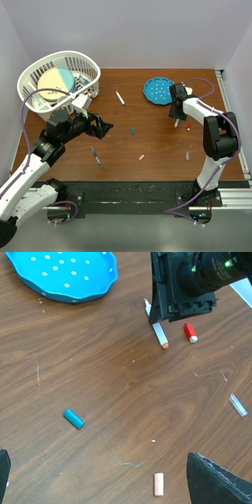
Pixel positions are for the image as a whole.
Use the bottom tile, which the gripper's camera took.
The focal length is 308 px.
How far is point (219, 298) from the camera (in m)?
0.671
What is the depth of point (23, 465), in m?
0.378
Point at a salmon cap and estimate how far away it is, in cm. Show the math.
Location: (158, 484)
Opposite edges: (159, 472), (159, 496)
Size in the image = 496 − 472 = 24 px
Real size ≈ 3.2 cm
Depth = focal length × real size ÷ size in the image = 308 × 3.2 ÷ 24 = 41.1 cm
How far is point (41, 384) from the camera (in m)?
0.435
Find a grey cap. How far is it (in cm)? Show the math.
Location: (238, 405)
Opposite edges: (229, 394), (245, 415)
Size in the image = √((245 − 229)² + (415 − 394)²) = 26 px
Real size ≈ 4.5 cm
Depth = focal length × real size ÷ size in the image = 308 × 4.5 ÷ 26 = 53.3 cm
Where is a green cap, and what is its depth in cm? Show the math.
Location: (73, 419)
Opposite edges: (65, 410), (82, 427)
Size in the image = √((82 − 65)² + (427 − 410)²) = 24 px
Real size ≈ 3.3 cm
Depth = focal length × real size ÷ size in the image = 308 × 3.3 ÷ 24 = 42.4 cm
